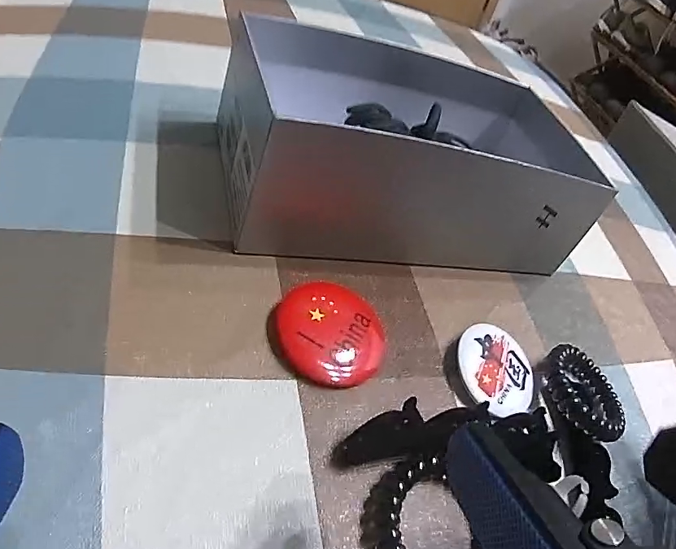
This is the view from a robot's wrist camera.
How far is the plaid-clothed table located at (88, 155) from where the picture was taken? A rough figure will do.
204 mm
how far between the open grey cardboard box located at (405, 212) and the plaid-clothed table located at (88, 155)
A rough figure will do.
143 mm
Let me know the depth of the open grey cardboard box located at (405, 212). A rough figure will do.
200 mm
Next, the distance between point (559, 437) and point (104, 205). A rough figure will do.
214 mm
